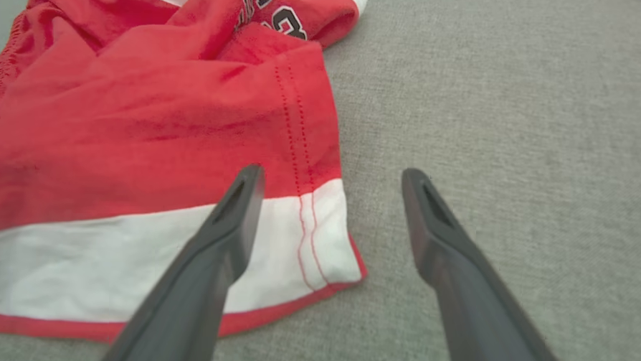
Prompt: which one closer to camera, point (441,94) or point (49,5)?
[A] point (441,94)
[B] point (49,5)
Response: A

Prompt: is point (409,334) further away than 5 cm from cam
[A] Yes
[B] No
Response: A

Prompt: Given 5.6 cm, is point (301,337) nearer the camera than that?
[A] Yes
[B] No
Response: B

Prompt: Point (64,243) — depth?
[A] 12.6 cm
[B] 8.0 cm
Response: A

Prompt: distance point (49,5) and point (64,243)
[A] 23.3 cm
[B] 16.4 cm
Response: B

